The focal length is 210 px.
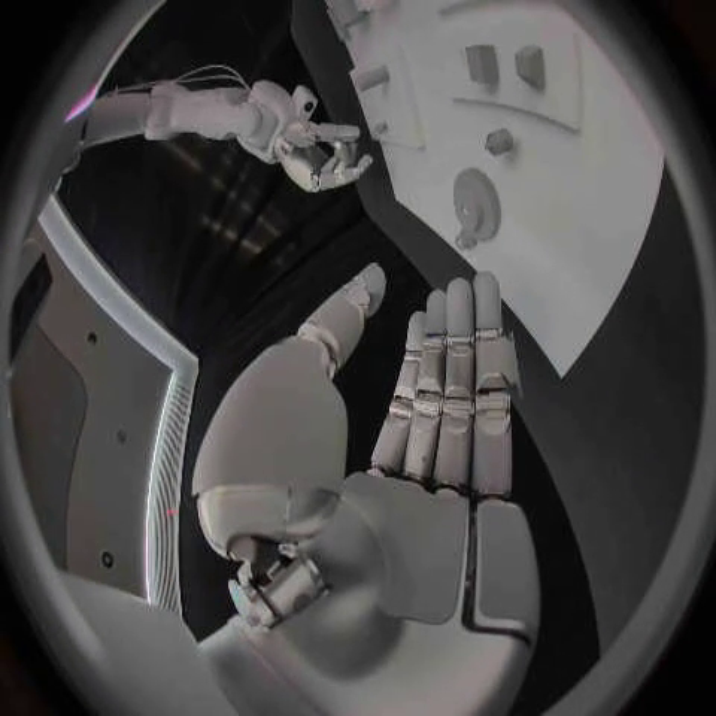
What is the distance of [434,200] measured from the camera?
0.811 feet

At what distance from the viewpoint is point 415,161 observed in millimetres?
235

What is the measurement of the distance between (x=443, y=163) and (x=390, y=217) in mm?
372

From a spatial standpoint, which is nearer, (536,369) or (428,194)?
(536,369)

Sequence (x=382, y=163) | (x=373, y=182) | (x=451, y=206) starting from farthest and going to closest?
1. (x=373, y=182)
2. (x=382, y=163)
3. (x=451, y=206)

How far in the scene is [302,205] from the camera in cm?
117.9

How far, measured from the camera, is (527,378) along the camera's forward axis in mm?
213

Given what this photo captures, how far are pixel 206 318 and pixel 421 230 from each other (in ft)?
6.141

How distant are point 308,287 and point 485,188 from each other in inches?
49.92

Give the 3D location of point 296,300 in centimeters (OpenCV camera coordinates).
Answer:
(-43.3, -31.1, 128.2)

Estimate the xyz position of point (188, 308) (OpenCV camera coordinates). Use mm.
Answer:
(-1471, -345, 1320)

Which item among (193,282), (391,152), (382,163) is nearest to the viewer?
(391,152)

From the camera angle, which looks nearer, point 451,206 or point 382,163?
point 451,206

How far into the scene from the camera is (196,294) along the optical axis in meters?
1.281

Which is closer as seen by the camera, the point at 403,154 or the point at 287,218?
the point at 403,154

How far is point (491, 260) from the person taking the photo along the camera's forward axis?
0.191 metres

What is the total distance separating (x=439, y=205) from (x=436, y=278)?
186 millimetres

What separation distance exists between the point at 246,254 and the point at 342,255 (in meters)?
0.724

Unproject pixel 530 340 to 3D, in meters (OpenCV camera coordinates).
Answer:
(0.199, -0.016, 0.184)

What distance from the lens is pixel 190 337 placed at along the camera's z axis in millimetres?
1520

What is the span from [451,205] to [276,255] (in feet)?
4.771

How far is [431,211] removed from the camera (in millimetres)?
273

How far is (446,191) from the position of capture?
0.208 m
